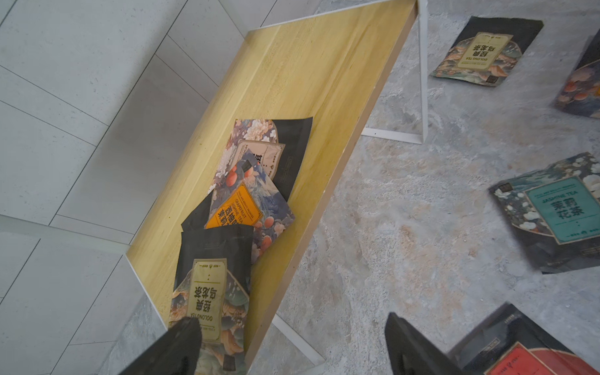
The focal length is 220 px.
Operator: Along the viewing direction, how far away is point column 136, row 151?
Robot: around 0.407 m
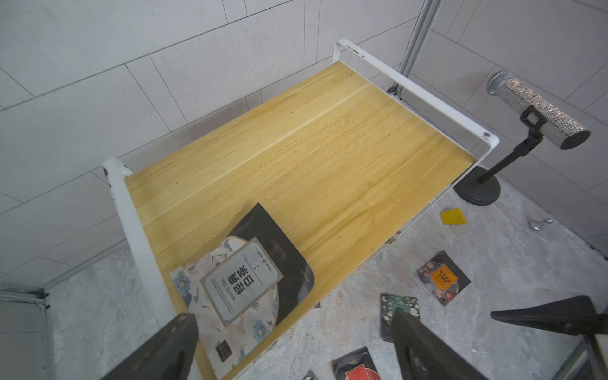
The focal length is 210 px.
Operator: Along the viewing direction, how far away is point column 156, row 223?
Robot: around 0.180 m
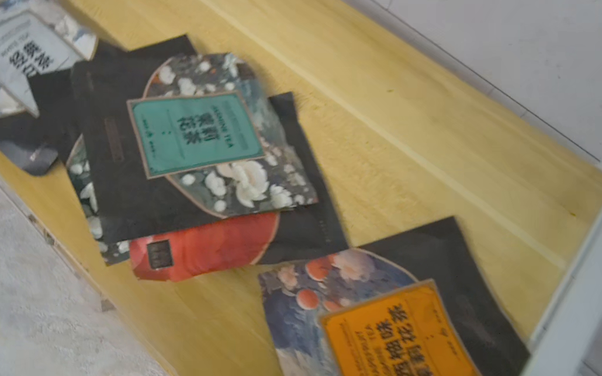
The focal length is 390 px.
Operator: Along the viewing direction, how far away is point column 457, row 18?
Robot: around 0.435 m
